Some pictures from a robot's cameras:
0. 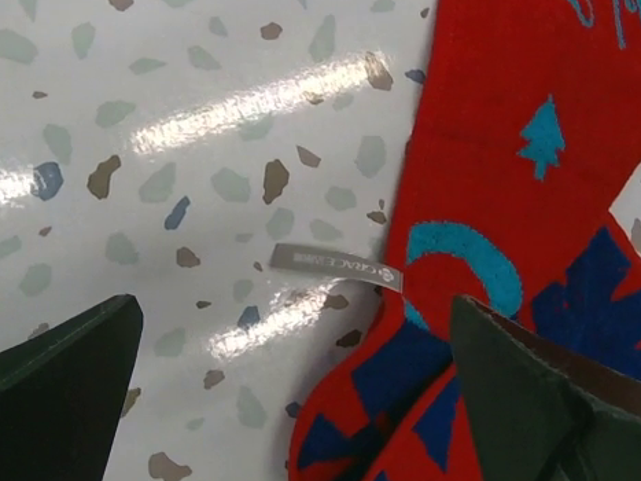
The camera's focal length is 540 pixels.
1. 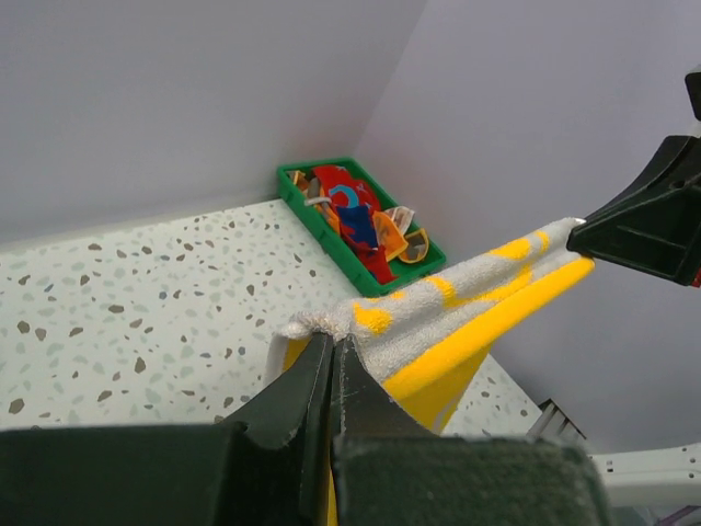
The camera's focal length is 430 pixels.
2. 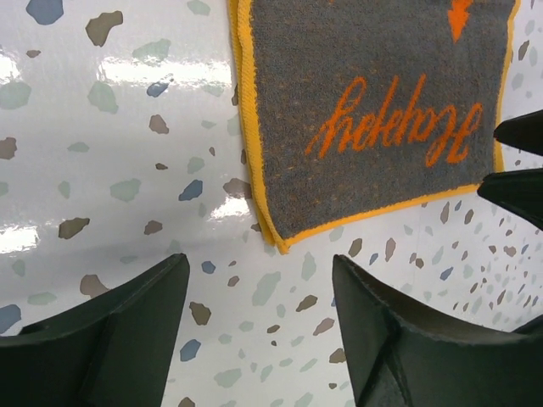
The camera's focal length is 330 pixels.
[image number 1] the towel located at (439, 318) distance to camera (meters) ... 0.19
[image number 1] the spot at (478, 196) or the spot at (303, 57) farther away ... spot at (478, 196)
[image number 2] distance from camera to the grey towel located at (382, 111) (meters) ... 0.23
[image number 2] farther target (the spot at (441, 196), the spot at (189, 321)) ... spot at (441, 196)
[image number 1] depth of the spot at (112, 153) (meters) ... 0.66
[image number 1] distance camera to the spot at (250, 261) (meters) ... 0.81
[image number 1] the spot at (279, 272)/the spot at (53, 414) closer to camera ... spot at (53, 414)
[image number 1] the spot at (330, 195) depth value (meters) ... 0.92
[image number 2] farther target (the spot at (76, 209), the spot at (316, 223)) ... spot at (316, 223)
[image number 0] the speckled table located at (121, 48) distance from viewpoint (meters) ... 0.22
